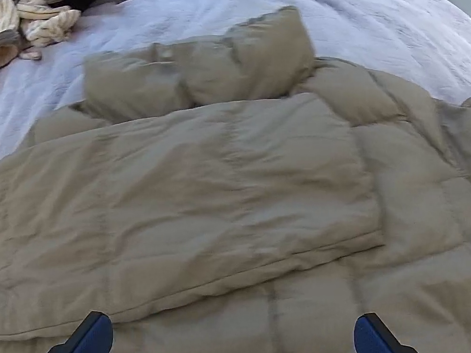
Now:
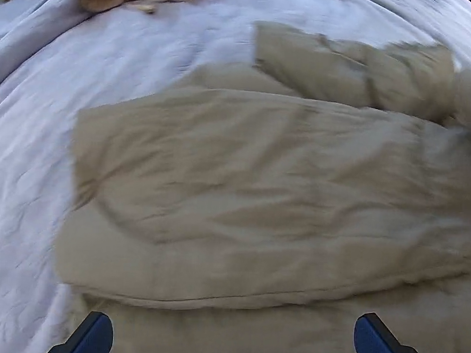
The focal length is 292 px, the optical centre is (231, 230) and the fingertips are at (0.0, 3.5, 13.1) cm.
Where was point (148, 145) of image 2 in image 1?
out of view
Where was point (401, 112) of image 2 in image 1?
[218, 102]
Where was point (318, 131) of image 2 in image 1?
[112, 158]
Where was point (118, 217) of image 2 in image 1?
out of view
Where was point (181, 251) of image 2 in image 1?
[19, 294]
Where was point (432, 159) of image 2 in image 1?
[243, 145]
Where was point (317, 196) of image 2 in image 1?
[103, 226]
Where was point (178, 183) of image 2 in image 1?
[11, 238]
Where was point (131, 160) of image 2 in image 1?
out of view
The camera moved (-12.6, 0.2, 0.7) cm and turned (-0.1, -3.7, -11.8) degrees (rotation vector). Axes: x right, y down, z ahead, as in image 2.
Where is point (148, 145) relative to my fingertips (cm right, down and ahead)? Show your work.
Same point in image 1: out of view, so can't triangulate
Depth by eye ~ 19.6 cm
Right of the camera ~ -6.0 cm
Down from the camera ~ -6.0 cm
Offset = (right, down, depth) - fingertips = (-6.0, -6.0, 19.6) - (0.0, 3.5, 13.1) = (-6.0, -9.5, 6.5) cm
If I closed now, would that point be between the fingertips? no
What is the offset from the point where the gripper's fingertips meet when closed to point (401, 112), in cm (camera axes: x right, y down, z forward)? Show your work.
Same point in image 1: (218, 102)
Lens distortion: too large to triangulate
Depth by eye ~ 22.2 cm
Right of the camera ~ 15.8 cm
Down from the camera ~ -10.9 cm
Offset = (right, down, depth) - fingertips = (15.8, -10.9, 22.2) - (0.0, 3.5, 13.1) = (15.8, -14.4, 9.1) cm
If I closed now, would that point be between the fingertips? no
